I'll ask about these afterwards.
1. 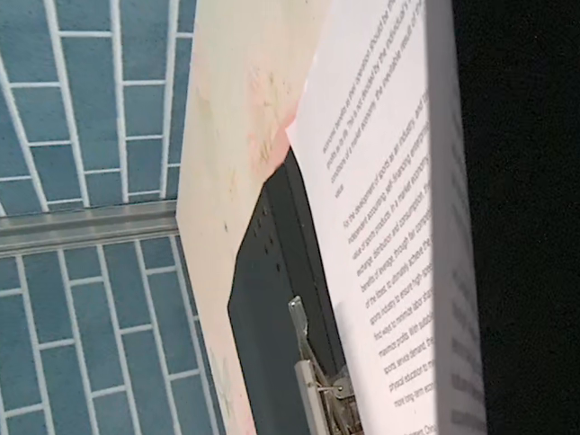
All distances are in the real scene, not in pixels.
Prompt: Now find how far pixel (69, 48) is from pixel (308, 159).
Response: About 13 in

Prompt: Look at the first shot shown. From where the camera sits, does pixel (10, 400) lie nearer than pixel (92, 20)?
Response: No

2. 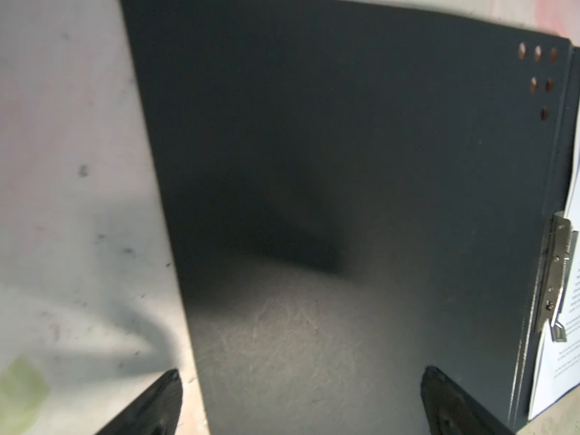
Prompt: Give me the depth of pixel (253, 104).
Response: About 4 in

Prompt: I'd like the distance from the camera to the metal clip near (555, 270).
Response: About 7 in

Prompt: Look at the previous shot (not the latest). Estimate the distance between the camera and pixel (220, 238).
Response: About 21 in

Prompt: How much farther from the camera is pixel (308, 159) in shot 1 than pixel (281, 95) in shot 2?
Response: 7 in

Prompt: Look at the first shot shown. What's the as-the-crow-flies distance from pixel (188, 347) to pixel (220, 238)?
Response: About 12 in

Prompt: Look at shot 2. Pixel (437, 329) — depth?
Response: About 6 in

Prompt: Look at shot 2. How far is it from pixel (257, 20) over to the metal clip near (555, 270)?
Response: About 10 in

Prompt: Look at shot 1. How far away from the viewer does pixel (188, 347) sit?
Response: About 31 in

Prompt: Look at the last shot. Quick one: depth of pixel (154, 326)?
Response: About 4 in

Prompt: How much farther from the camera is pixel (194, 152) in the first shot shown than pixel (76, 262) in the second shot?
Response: 20 in

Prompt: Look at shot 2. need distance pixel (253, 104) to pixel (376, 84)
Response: About 2 in

